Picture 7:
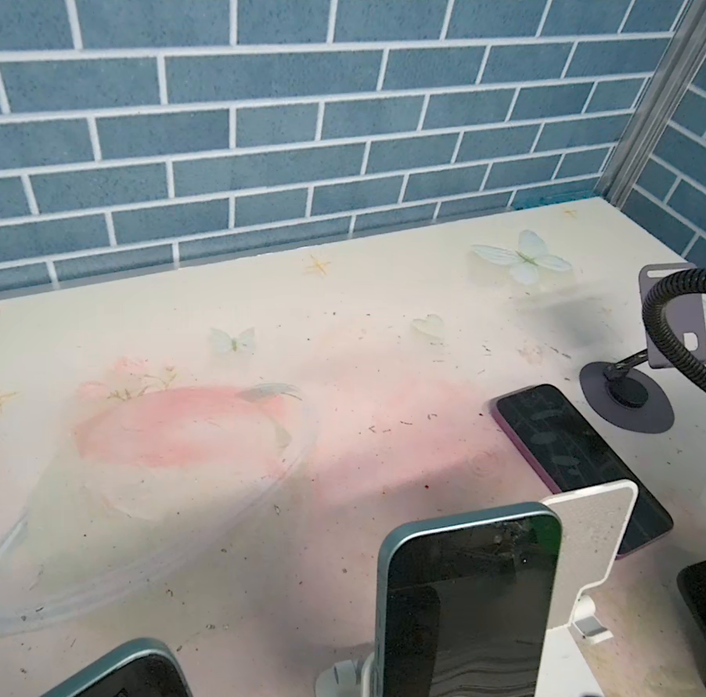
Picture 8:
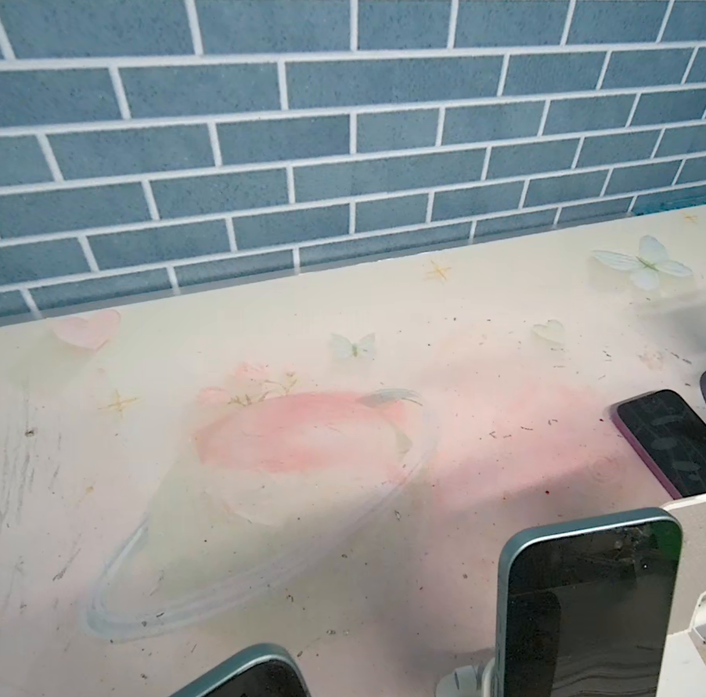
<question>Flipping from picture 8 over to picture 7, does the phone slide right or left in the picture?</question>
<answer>Left</answer>
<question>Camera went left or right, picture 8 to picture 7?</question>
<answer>Right</answer>
